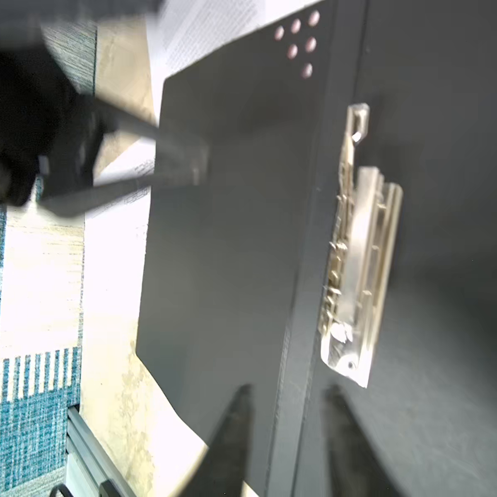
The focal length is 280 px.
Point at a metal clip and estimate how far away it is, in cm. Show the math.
Location: (368, 204)
Opposite edges: (331, 241), (393, 249)
Size in the image = √((393 - 331)² + (249 - 241)²) = 63 px
Physical size ≈ 3.4 cm
Distance from the camera = focal length · physical size / size in the image = 280 · 3.4 / 63 = 15.1 cm
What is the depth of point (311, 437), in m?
0.17
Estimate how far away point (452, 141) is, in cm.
12.6
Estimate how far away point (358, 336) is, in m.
0.15
